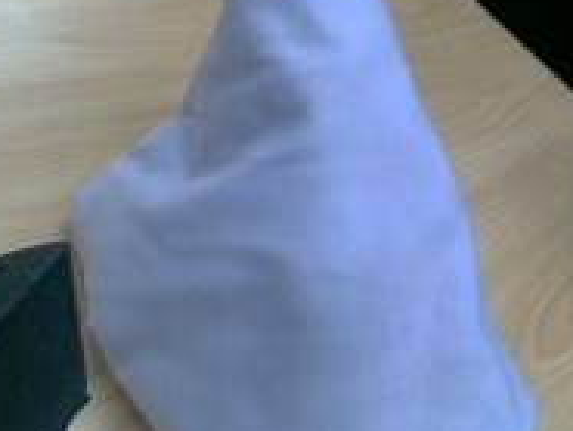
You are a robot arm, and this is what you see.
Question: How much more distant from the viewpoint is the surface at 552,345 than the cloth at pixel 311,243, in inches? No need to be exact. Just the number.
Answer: 5

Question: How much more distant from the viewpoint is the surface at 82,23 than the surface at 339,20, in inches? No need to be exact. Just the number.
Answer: 5

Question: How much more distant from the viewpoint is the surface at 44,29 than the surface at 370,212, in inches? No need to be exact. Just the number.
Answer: 5

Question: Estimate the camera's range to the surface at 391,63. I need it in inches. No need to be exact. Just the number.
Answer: 7

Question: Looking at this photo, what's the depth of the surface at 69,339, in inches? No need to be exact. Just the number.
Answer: 4

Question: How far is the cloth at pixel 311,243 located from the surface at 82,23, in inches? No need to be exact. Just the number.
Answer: 7

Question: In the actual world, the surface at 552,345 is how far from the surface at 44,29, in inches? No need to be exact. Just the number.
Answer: 10

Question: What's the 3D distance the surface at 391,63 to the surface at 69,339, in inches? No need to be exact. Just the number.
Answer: 5

